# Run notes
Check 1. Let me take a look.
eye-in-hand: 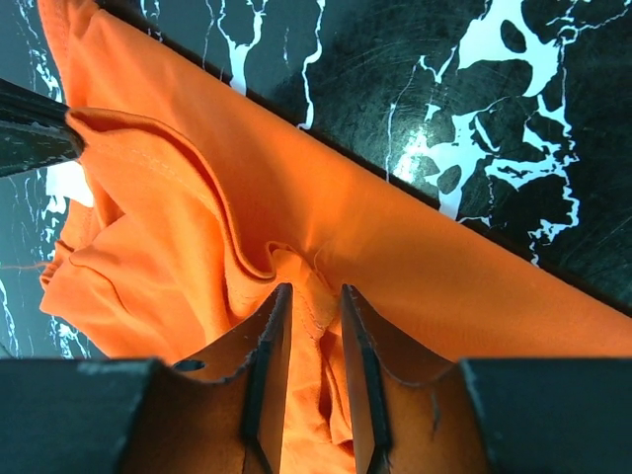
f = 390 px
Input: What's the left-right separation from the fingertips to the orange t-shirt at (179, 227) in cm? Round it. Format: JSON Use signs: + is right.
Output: {"right_cm": -6}
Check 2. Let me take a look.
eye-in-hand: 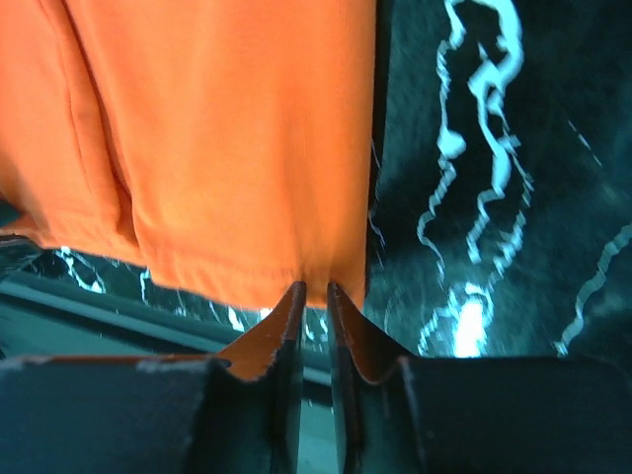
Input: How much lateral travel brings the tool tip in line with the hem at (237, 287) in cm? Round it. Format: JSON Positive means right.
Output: {"right_cm": -3}
